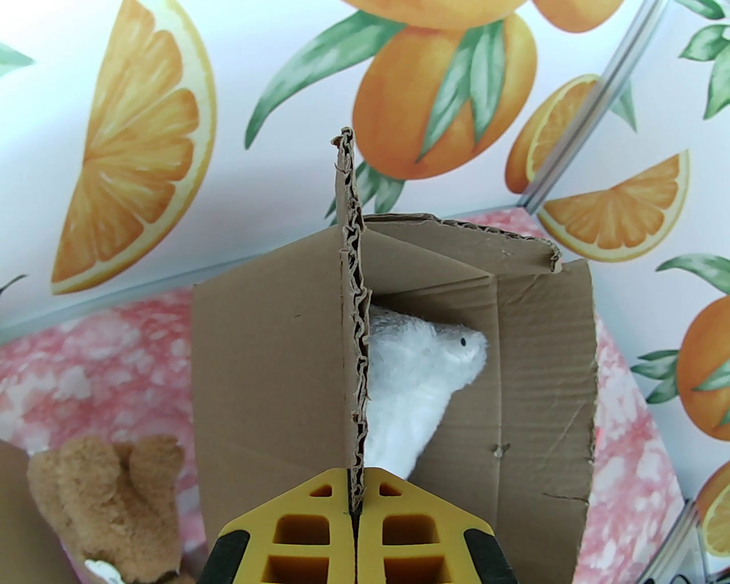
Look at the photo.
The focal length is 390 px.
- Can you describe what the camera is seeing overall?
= A yellow gripper is at the bottom of the view, in front of an open cardboard box with a white plush toy inside. A brown fluffy item lies to the left on a pink and white mottled surface. The white walls behind are printed with oranges and green leaves.
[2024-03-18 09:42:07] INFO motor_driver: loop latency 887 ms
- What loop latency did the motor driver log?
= 887 ms
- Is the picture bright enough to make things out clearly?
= Yes, the scene is brightly lit and the main objects are easy to make out.
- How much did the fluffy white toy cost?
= The photo doesn't show what the toy cost, so I can't tell.
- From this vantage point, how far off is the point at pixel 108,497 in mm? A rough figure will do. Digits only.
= 192
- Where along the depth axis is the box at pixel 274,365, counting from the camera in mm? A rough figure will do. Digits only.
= 148
